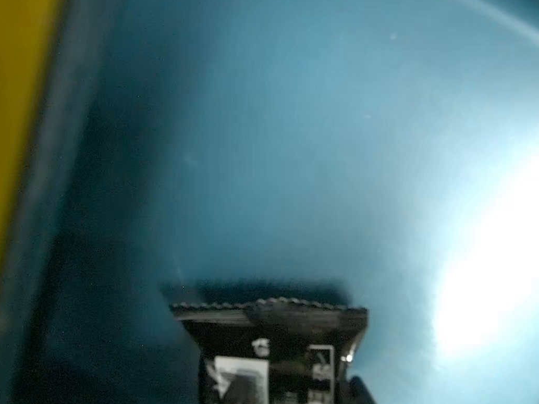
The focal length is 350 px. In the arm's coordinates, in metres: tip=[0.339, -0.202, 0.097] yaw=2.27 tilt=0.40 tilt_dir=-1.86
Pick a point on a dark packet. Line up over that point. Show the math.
Dark packet: pixel (285, 342)
Where the gripper would land: (294, 391)
Gap right in the image ≈ -0.003 m
Gap up in the image ≈ 0.013 m
Image right, in the arm's axes = (cos(yaw), sin(yaw)) = (cos(2.27), sin(2.27)) = (-0.644, 0.765)
Image up, in the arm's axes = (-sin(yaw), cos(yaw)) = (-0.765, -0.644)
Move = gap right × image right + gap up × image up = -0.003 × (-0.644, 0.765) + 0.013 × (-0.765, -0.644) = (-0.008, -0.011) m
New position = tip + move = (0.339, -0.202) + (-0.008, -0.011) = (0.331, -0.213) m
Distance to move = √((-0.008)² + (-0.011)²) = 0.014 m
Lined up before the move (within 0.02 m)? 0.014 < 0.02, so yes
